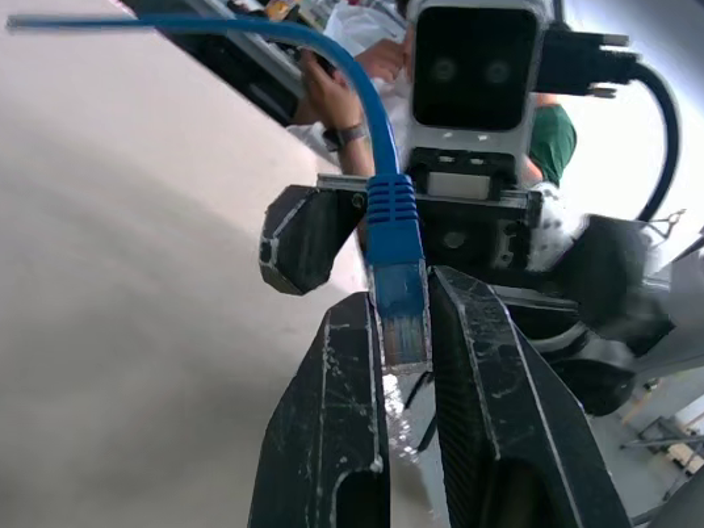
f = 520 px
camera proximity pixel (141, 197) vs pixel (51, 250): pixel (51, 250)
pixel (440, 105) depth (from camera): 176mm
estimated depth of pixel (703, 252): 300mm
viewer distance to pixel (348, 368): 69mm
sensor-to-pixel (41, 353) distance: 177mm
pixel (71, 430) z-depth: 162mm
